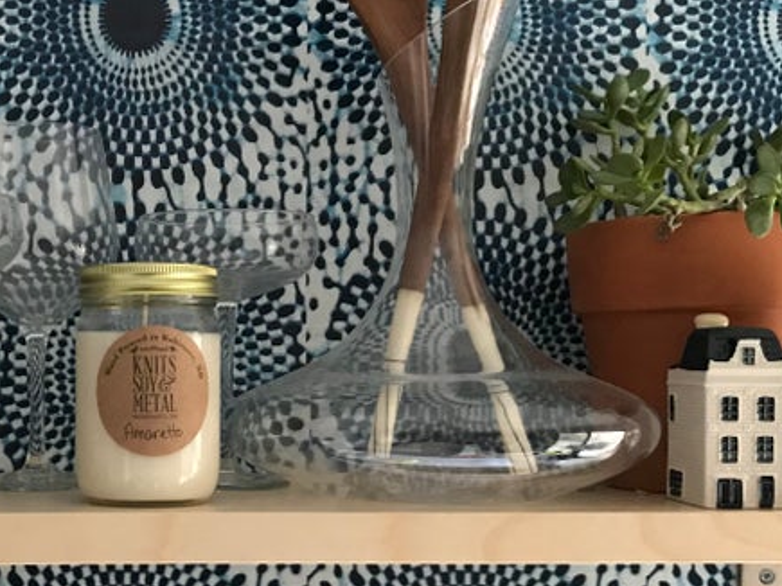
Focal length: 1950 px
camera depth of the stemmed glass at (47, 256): 94.0cm.
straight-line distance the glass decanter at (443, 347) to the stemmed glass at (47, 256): 19.6cm.
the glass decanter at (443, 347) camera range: 93.7cm.
